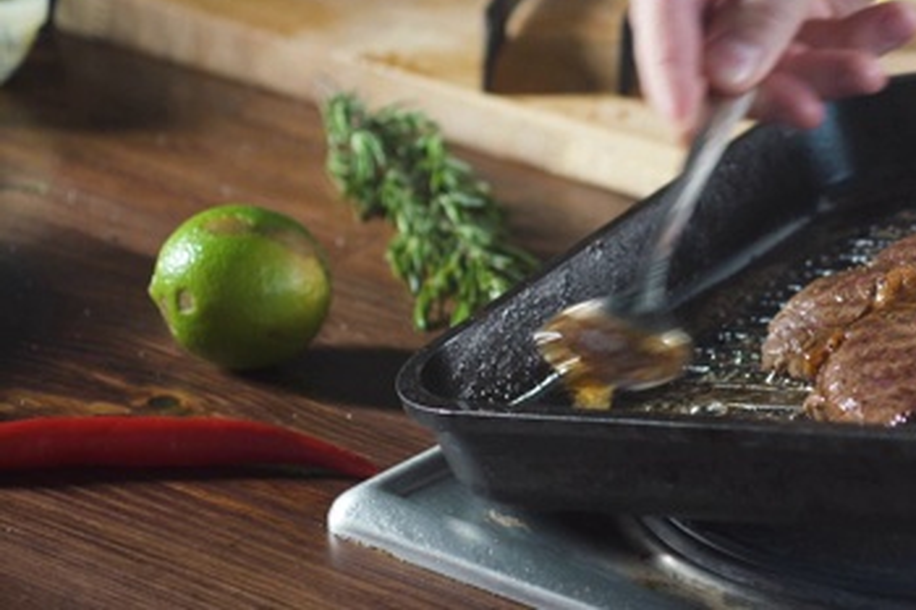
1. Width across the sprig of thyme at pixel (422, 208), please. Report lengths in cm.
4.1 centimetres or so.
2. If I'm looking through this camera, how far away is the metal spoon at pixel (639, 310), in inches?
Close to 45.5 inches.
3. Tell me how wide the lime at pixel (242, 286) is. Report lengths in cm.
My estimate is 5.3 centimetres.
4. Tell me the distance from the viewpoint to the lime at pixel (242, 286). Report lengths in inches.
Somewhere near 48.1 inches.
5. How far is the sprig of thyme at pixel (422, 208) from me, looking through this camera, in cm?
Approximately 132.8 centimetres.
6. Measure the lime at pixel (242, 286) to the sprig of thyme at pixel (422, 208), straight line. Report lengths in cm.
Close to 11.8 centimetres.
